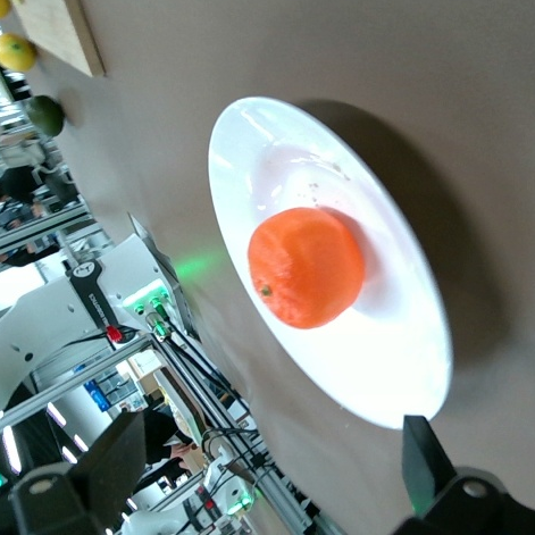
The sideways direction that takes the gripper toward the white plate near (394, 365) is right.
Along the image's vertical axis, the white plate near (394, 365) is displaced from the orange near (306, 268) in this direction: down.
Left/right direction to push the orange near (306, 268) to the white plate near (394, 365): right.
